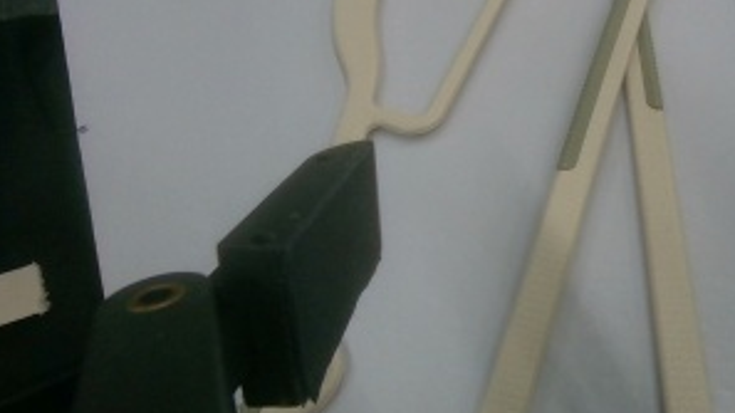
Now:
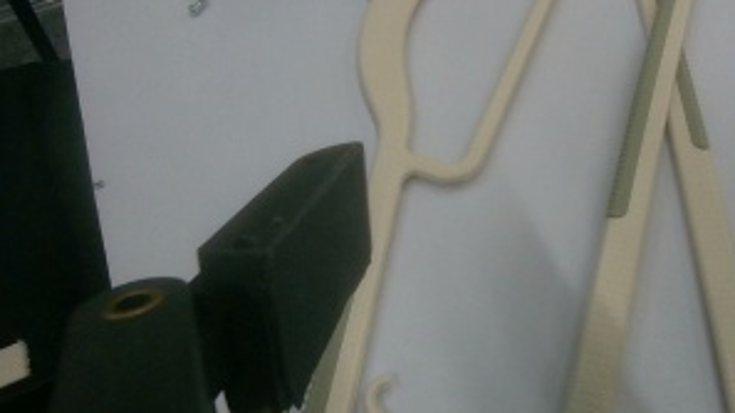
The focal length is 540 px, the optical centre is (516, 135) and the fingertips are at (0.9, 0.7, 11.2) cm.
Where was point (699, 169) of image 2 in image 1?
[651, 128]
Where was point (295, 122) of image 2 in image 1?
[269, 76]
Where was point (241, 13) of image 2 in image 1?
out of view
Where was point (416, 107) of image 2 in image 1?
[385, 64]
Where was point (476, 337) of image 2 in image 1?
[427, 275]
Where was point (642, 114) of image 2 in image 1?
[599, 74]
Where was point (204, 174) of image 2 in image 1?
[182, 124]
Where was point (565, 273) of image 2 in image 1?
[514, 219]
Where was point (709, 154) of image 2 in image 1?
[662, 114]
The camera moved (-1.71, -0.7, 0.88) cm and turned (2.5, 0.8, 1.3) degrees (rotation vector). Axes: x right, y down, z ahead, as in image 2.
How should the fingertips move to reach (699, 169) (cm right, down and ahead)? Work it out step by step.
Same point in image 1: (651, 128)
Lens distortion: small
Without the rotation = (651, 128) rotated by (-2.5, -0.8, -1.3) degrees = (643, 149)
Disparity in x = 643 - 699 = -56 px
Pixels from centre = 643 - 516 = 127 px
Depth = (focal length * move right - pixels from centre * move ahead) / disparity = (540 * (-1.71) - 127 * 0.88) / (-56) = (-923.4 - 111.76) / (-56) = -1035.16 / (-56) = 18.5 cm
Right of the camera = (x - centre x) * depth / focal length = (699 - 516) * 18.5 / 540 = 6.3 cm
Down from the camera = (y - centre y) * depth / focal length = (169 - 135) * 18.5 / 540 = 1.2 cm
Offset = (right, down, depth) - fingertips = (6.3, 1.2, 18.5) - (0.9, 0.7, 11.2) = (5.4, 0.5, 7.3) cm
Is that point where the fingertips would close? no
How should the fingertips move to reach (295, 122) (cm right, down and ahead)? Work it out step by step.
Same point in image 1: (269, 76)
Lens distortion: small
Without the rotation = (269, 76) rotated by (-2.5, -0.8, -1.3) degrees = (260, 105)
Disparity in x = 260 - 295 = -35 px
Pixels from centre = 260 - 516 = -256 px
Depth = (focal length * move right - pixels from centre * move ahead) / disparity = (540 * (-1.71) - (-256) * 0.88) / (-35) = (-923.4 - (-225.28)) / (-35) = -698.12 / (-35) = 19.9 cm
Right of the camera = (x - centre x) * depth / focal length = (295 - 516) * 19.9 / 540 = -8.1 cm
Down from the camera = (y - centre y) * depth / focal length = (122 - 135) * 19.9 / 540 = -0.5 cm
Offset = (right, down, depth) - fingertips = (-8.1, -0.5, 19.9) - (0.9, 0.7, 11.2) = (-9.0, -1.2, 8.7) cm
Is that point where the fingertips would close? no
